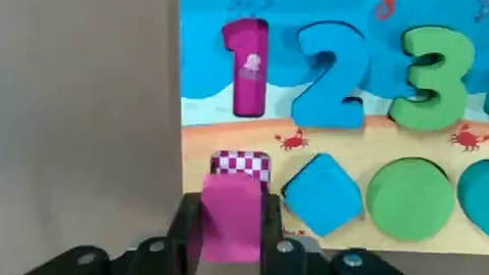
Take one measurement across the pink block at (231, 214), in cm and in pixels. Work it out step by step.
True size ~ 3.4 cm
Edges: (231, 174), (231, 262)
Apparent size = 262 - 174 = 88 px
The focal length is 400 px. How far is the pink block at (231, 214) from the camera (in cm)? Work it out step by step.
Distance = focal length * true size / apparent size = 400 * 3.4 / 88 = 15.5 cm
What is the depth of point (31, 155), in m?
0.170
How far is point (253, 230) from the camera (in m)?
0.153
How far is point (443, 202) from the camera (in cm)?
16.2
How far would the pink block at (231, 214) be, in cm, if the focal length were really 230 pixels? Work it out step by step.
Distance = focal length * true size / apparent size = 230 * 3.4 / 88 = 8.9 cm
